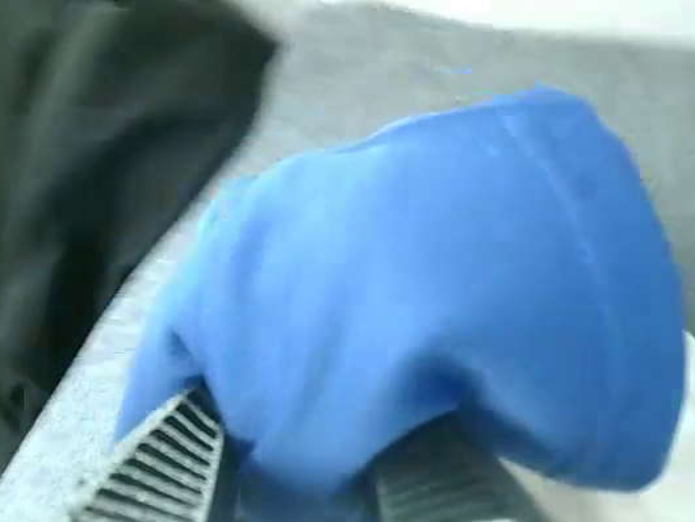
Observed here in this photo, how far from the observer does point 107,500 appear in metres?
0.083

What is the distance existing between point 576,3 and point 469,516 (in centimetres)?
35.9

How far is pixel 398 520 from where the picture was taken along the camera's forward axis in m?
0.082

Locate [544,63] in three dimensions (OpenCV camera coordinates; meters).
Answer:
(0.120, -0.121, 0.375)

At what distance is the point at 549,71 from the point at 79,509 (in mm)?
363

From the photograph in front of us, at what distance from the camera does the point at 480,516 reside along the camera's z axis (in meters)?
0.082

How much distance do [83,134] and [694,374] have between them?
0.401 meters

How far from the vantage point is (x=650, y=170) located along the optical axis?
33.3 centimetres

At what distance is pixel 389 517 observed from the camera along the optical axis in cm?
8.2

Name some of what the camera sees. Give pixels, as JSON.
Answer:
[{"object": "bright blue cloth shirt", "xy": [456, 304]}, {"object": "rumpled black garment", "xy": [50, 145]}]

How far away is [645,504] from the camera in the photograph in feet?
0.850

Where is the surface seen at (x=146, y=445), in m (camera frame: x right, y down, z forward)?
(-0.032, 0.029, 0.093)

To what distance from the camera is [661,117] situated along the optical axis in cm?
34.2

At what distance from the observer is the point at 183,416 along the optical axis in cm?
10.1
